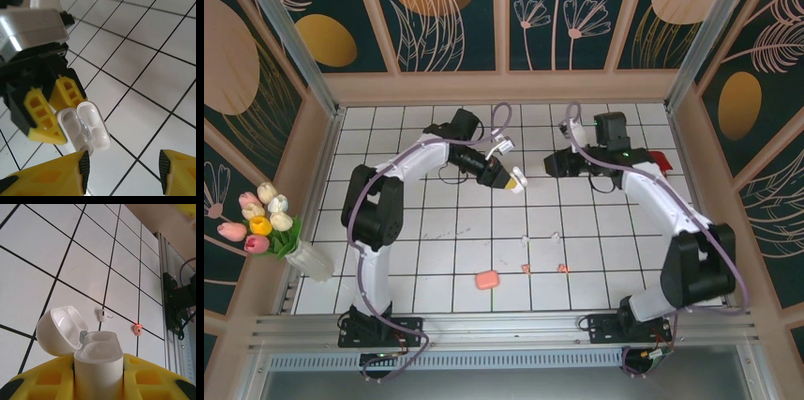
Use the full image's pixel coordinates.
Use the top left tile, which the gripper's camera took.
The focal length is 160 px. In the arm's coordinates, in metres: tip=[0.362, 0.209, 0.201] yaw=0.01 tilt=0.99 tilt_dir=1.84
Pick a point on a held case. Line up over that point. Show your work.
Held case: at (85, 130)
Spot straight below the gripper: (168, 173)
Gap right in the picture ≈ -0.066 m
Gap up in the picture ≈ 0.040 m
Picture right, in the arm's axes = (cos(yaw), sin(yaw)) = (cos(0.01), sin(0.01)) = (1.000, 0.010)
Picture up, in the arm's axes = (-sin(yaw), cos(yaw)) = (-0.010, 1.000)
Move = gap right * picture right + gap up * picture up = -0.066 * (1.000, 0.010) + 0.040 * (-0.010, 1.000) = (-0.066, 0.039) m
Target = tip + move = (0.362, 0.209) + (-0.066, 0.039) = (0.296, 0.248) m
Distance to move = sqrt((-0.066)^2 + 0.039^2) = 0.077 m
Lined up already (within 0.02 m)? 0.077 >= 0.02, so no
